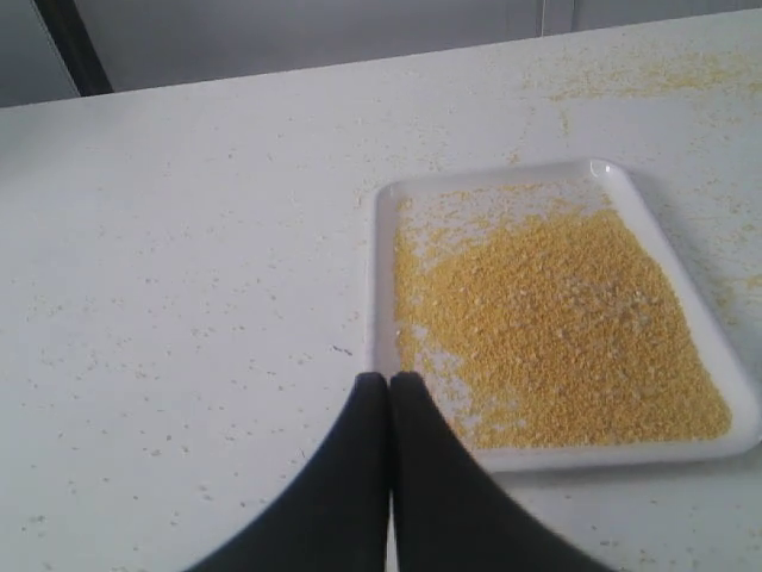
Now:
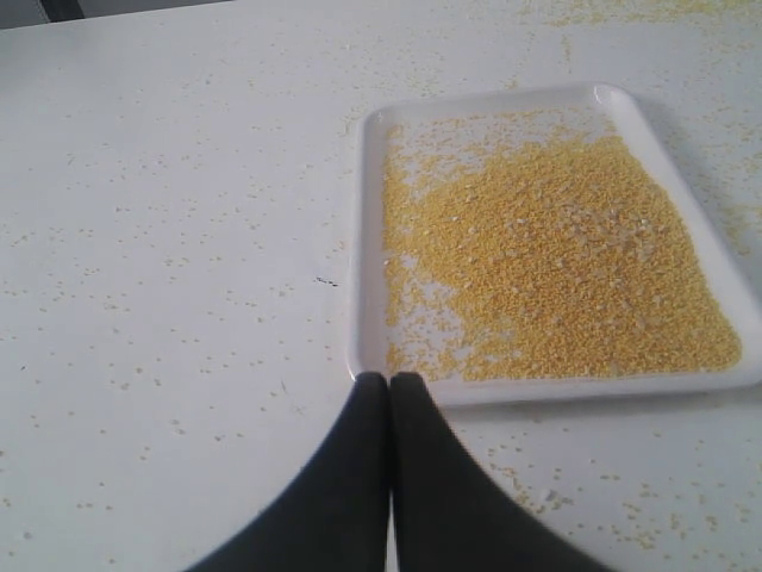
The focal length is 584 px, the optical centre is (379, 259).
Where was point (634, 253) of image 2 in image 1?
[629, 324]
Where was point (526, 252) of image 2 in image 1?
[529, 322]
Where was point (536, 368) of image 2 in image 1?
[540, 437]
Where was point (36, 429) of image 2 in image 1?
[73, 495]
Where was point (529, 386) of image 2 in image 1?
[533, 454]
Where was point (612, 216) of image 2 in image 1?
[609, 288]
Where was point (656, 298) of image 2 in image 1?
[651, 368]
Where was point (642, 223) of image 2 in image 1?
[637, 295]
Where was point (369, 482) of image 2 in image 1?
on the gripper
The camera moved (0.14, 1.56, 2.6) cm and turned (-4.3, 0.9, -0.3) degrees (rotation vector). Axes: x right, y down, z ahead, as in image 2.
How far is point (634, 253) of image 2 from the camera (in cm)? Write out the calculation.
Match in image 1: (629, 324)
Lens distortion: small
Without the rotation = (629, 324) rotated by (4.3, -0.9, 0.3) degrees = (617, 281)
Shift in y = 281 − 253 = 28 px
Pixels from centre = 281 − 259 = 22 px
Depth = (focal length × move down − pixels from centre × move ahead) / shift = (584 × 1.56 − 22 × 2.6) / 28 = (911.04 − 57.2) / 28 = 853.84 / 28 = 30.5 cm
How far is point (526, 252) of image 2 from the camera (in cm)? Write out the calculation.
Match in image 1: (529, 322)
Lens distortion: small
Without the rotation = (529, 322) rotated by (4.3, -0.9, 0.3) degrees = (518, 279)
Shift in y = 279 − 252 = 27 px
Pixels from centre = 279 − 259 = 20 px
Depth = (focal length × move down − pixels from centre × move ahead) / shift = (584 × 1.56 − 20 × 2.6) / 27 = (911.04 − 52) / 27 = 859.04 / 27 = 31.8 cm
